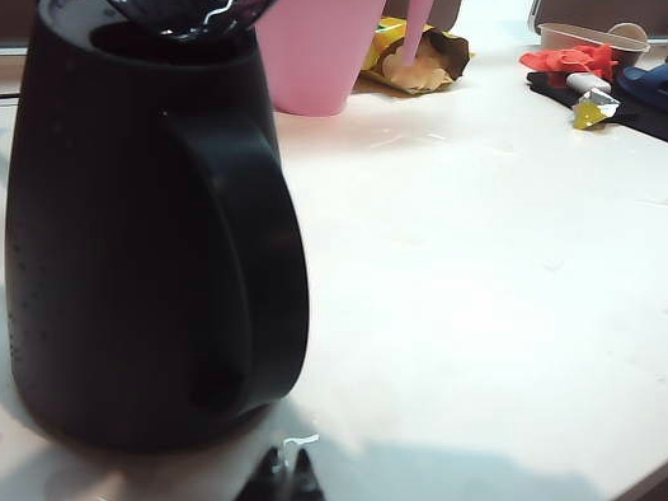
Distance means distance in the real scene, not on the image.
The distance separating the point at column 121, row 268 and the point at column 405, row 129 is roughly 47cm.
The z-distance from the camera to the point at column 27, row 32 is 66cm.
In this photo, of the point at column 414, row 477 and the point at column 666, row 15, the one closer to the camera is the point at column 414, row 477.
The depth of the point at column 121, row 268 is 20cm.
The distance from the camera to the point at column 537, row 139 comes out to 66cm.
